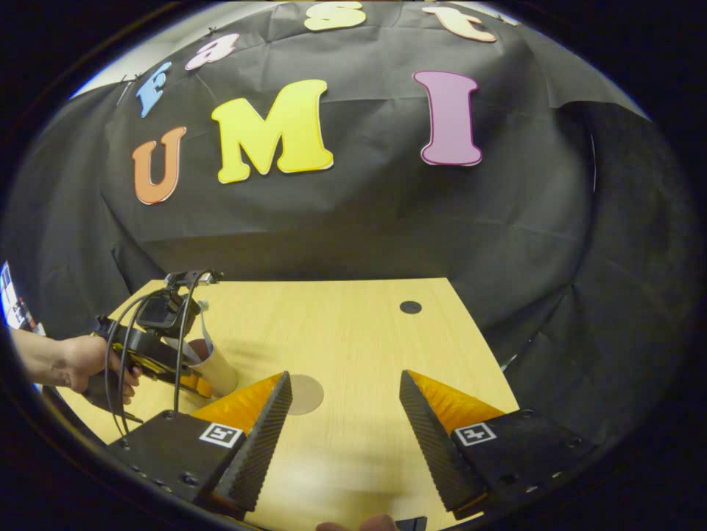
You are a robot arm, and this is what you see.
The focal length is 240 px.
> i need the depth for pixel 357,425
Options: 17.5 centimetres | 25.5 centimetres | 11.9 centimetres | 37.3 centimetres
25.5 centimetres
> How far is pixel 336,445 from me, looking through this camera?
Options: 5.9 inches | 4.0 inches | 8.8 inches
8.8 inches
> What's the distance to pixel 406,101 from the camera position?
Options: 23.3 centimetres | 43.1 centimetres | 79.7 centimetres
43.1 centimetres
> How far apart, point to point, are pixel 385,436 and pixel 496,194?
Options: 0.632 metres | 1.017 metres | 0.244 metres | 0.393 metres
0.632 metres
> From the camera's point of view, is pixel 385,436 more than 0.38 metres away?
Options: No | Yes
No
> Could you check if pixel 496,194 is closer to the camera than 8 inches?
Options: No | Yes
No
